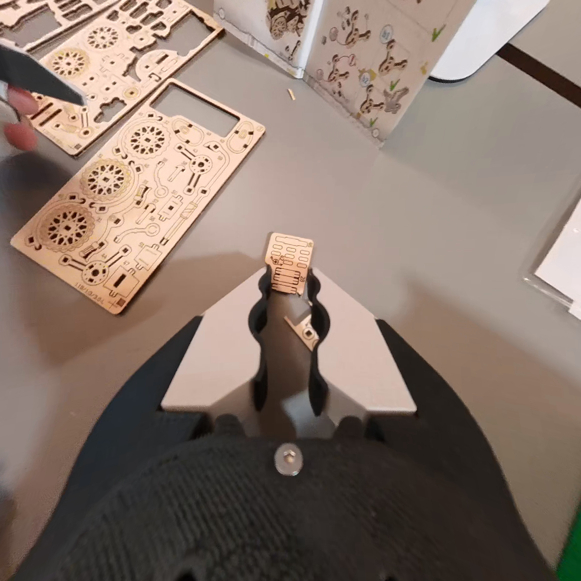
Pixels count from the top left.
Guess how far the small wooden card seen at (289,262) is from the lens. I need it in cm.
roughly 15.6 cm
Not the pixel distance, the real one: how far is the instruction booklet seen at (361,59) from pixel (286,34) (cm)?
roughly 6.3 cm
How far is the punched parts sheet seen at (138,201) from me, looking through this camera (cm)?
roughly 16.6 cm
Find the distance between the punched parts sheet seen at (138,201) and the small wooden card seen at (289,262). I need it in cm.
roughly 11.2 cm
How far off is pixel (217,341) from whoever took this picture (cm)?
roughly 8.3 cm
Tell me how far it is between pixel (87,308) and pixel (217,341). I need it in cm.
roughly 12.0 cm
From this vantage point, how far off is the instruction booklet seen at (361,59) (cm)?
roughly 16.1 cm
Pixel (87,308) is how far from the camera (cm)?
roughly 14.9 cm
